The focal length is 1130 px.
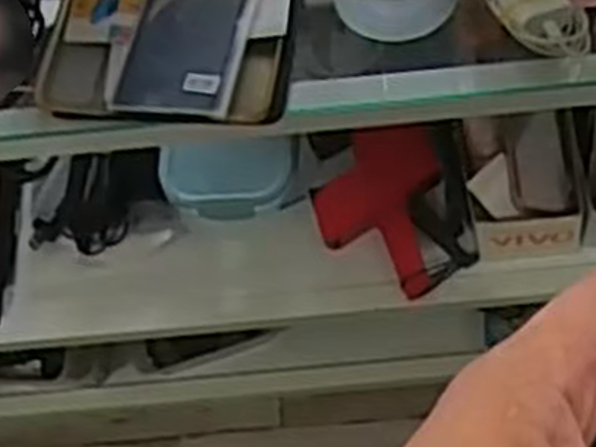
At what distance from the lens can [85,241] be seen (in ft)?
3.642

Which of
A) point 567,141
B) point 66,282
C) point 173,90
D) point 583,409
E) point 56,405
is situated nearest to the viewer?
point 583,409

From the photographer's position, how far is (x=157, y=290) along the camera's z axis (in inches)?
43.27

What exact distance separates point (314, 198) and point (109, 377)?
39.6 cm

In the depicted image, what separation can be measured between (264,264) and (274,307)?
42mm

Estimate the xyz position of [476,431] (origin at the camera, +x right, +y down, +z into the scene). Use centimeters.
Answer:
(3.7, 4.3, 23.0)

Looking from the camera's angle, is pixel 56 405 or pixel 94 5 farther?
pixel 56 405

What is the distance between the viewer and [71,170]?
113.2cm

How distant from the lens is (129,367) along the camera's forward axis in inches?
52.27

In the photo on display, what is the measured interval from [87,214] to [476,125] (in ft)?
1.254

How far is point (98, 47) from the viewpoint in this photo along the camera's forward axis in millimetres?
854

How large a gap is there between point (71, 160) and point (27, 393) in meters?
0.314

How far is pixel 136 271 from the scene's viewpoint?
1.102 metres

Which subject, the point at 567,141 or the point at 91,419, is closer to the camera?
the point at 567,141

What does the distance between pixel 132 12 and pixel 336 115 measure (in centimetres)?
17.1

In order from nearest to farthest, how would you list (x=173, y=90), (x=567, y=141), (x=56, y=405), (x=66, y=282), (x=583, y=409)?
1. (x=583, y=409)
2. (x=173, y=90)
3. (x=567, y=141)
4. (x=66, y=282)
5. (x=56, y=405)

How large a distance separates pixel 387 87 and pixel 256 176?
10.26 inches

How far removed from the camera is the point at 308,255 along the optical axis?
1.085 m

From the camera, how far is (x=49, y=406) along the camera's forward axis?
1321mm

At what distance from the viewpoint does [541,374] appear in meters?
0.244

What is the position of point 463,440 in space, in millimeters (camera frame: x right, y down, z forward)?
(34, 45, 231)

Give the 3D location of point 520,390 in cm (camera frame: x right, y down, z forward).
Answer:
(4.8, 3.6, 23.9)
